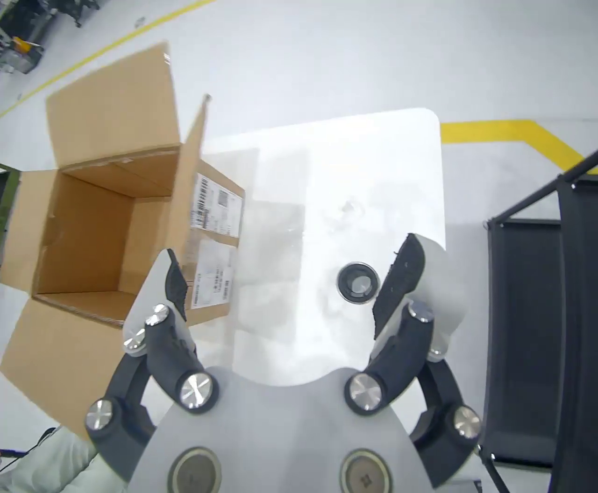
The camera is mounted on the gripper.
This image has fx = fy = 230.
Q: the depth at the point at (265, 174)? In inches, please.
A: 16.8in.
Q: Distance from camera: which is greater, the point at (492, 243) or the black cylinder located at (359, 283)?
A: The point at (492, 243).
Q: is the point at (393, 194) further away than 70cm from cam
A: No.
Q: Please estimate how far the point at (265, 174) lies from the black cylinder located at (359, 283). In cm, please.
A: 27.0cm.
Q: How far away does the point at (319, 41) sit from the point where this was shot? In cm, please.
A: 119.3cm.
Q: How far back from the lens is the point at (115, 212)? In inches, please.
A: 18.7in.
